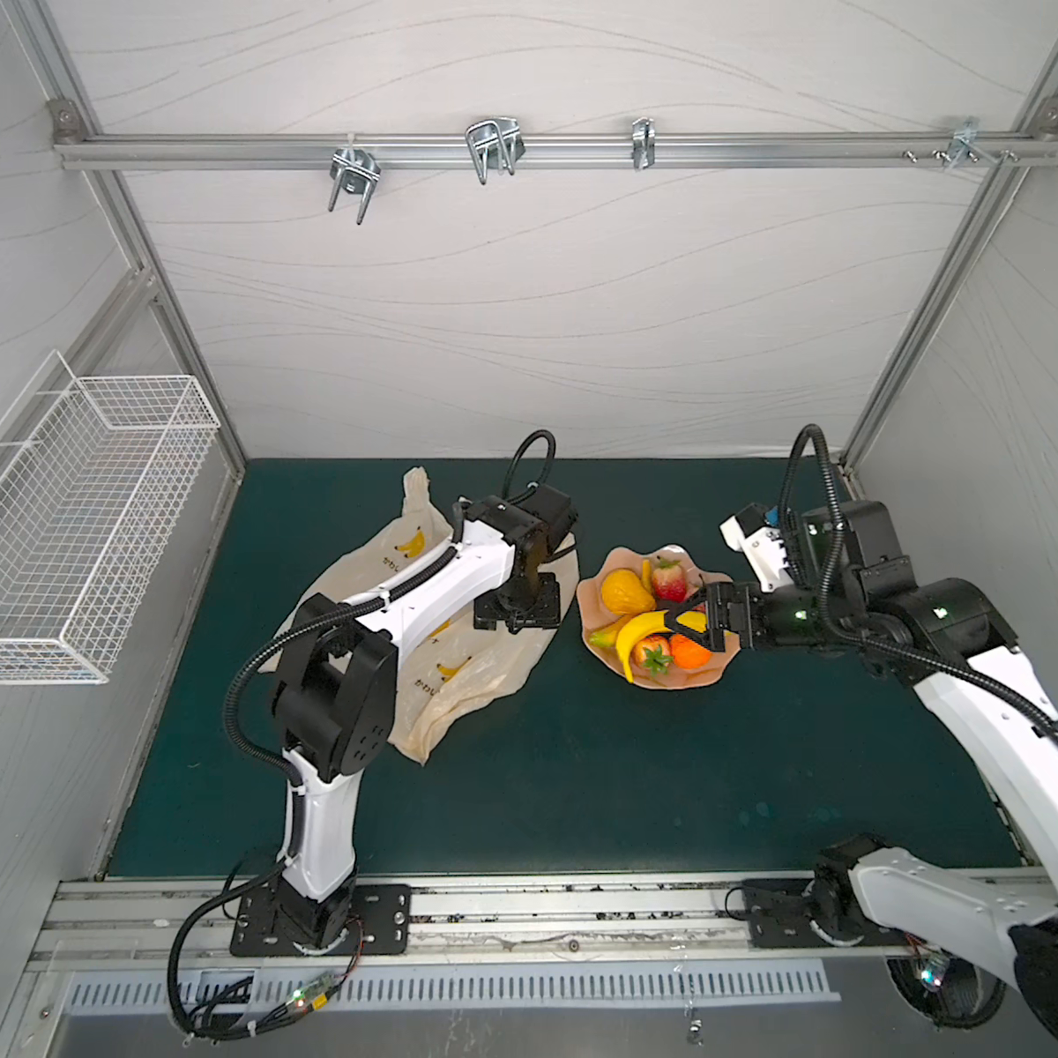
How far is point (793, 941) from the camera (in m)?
0.74
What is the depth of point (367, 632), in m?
0.52
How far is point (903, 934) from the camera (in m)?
0.74
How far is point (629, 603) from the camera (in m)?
0.97
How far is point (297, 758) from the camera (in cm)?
54.8
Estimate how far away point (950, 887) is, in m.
0.56
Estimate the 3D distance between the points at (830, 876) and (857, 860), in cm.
3.6
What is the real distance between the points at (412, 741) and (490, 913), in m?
0.23
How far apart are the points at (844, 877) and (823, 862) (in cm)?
3.1
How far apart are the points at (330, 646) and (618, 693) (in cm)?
48.3
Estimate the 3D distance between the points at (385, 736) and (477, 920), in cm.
36.9
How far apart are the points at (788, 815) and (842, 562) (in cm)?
44.8
